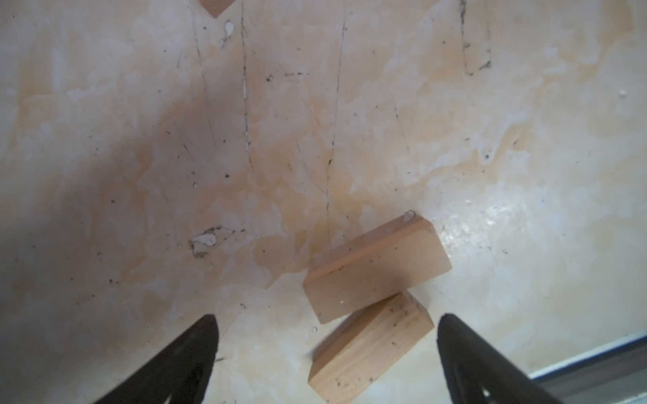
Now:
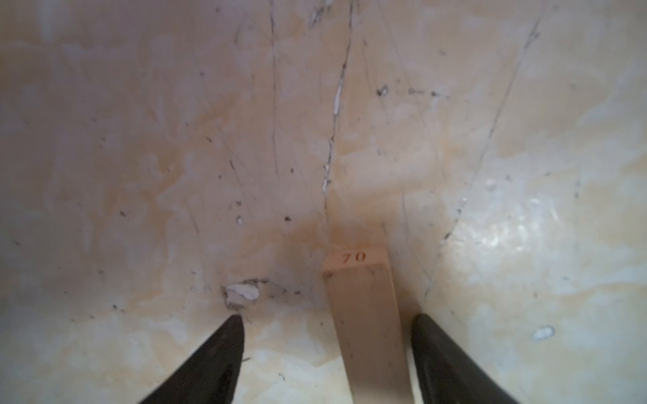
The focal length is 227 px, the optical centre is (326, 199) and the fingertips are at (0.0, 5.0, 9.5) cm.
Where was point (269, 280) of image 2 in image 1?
[221, 226]
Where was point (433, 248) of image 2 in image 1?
[323, 173]
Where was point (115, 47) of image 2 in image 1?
[102, 86]
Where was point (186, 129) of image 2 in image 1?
[152, 129]
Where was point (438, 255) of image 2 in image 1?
[328, 176]
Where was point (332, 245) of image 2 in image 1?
[259, 187]
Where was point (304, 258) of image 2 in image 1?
[243, 202]
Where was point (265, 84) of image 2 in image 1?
[199, 89]
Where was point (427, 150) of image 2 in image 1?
[303, 108]
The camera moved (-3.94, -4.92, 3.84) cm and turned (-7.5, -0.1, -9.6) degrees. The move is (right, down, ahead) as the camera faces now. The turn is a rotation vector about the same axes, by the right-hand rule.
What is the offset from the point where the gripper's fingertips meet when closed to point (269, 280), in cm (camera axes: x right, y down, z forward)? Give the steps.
In image 1: (221, 226)
Lens distortion: small
Without the rotation = (221, 226) rotated by (7.5, 0.1, 9.6) degrees = (221, 179)
Shift in y = 179 - 280 = -101 px
Pixels from centre = 179 - 199 = -20 px
Depth = (focal length * move down - pixels from centre * move ahead) / shift = (227 * (-4.92) - (-20) * 3.84) / (-101) = (-1116.84 - (-76.8)) / (-101) = -1040.04 / (-101) = 10.3 cm
Right of the camera: about -2.6 cm
Down from the camera: about 3.4 cm
Offset = (right, down, depth) - fingertips = (-2.6, 3.4, 10.3) - (0.0, 5.0, 9.5) = (-2.6, -1.6, 0.8) cm
Would the fingertips close on that exact spot? maybe
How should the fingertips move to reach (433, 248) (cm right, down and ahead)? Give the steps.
In image 1: (323, 173)
Lens distortion: small
Without the rotation = (323, 173) rotated by (7.5, 0.1, 9.6) degrees = (330, 142)
Shift in y = 142 - 248 = -106 px
Pixels from centre = 142 - 199 = -57 px
Depth = (focal length * move down - pixels from centre * move ahead) / shift = (227 * (-4.92) - (-57) * 3.84) / (-106) = (-1116.84 - (-218.88)) / (-106) = -897.96 / (-106) = 8.5 cm
Right of the camera = (x - centre x) * depth / focal length = (433 - 326) * 8.5 / 227 = 4.0 cm
Down from the camera = (y - centre y) * depth / focal length = (248 - 199) * 8.5 / 227 = 1.8 cm
Offset = (right, down, depth) - fingertips = (4.0, 1.8, 8.5) - (0.0, 5.0, 9.5) = (4.0, -3.2, -1.0) cm
Would the fingertips close on that exact spot? no
